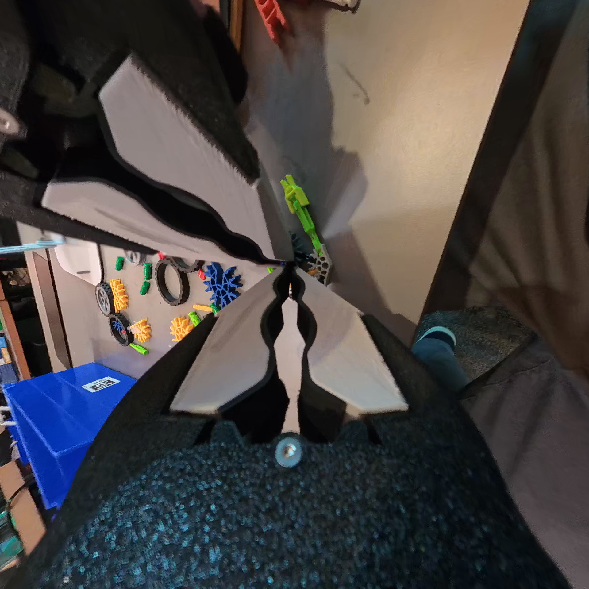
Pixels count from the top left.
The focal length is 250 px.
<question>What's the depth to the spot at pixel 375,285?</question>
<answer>12.9 cm</answer>
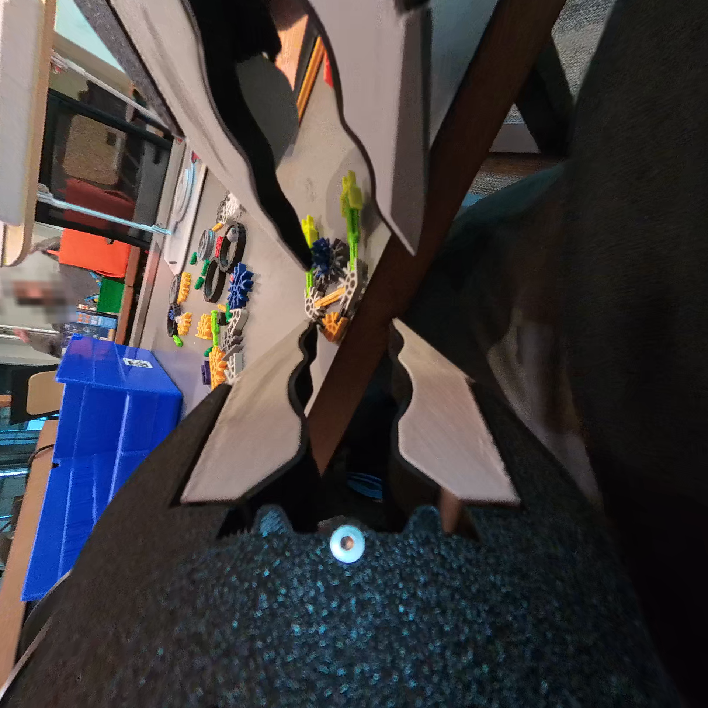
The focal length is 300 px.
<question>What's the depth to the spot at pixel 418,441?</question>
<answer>7.4 cm</answer>
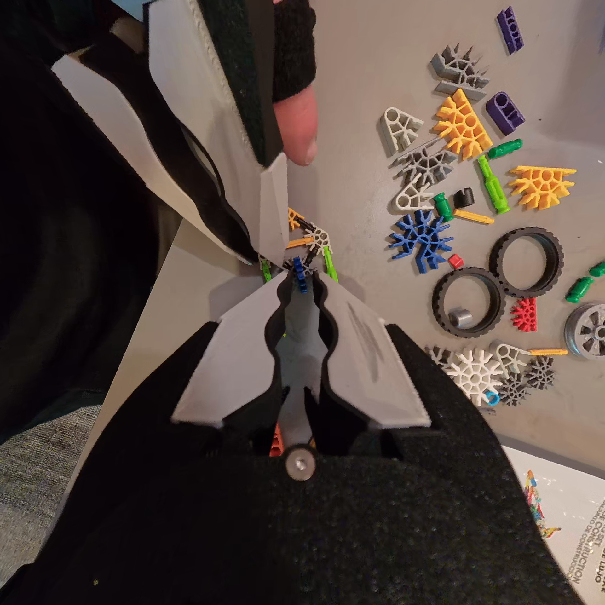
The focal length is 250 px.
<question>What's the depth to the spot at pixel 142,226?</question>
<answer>23.3 cm</answer>
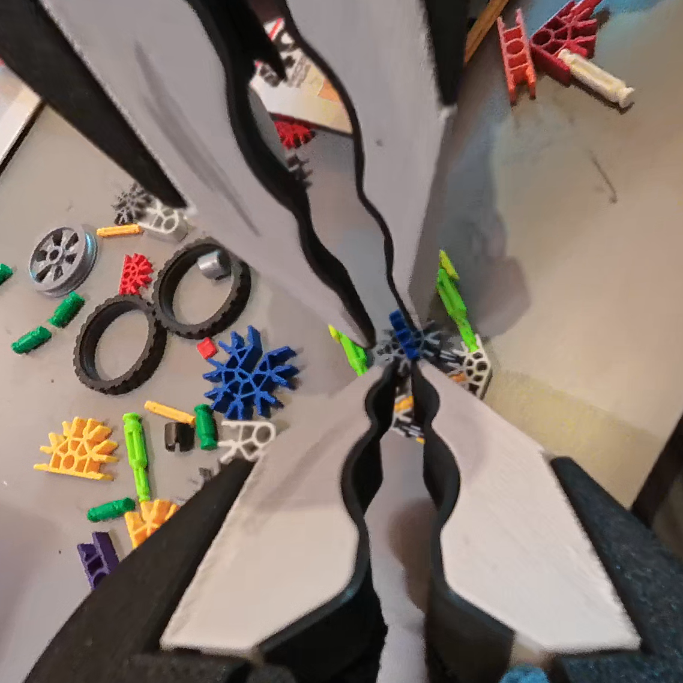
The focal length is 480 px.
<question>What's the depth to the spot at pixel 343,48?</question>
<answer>10.4 cm</answer>
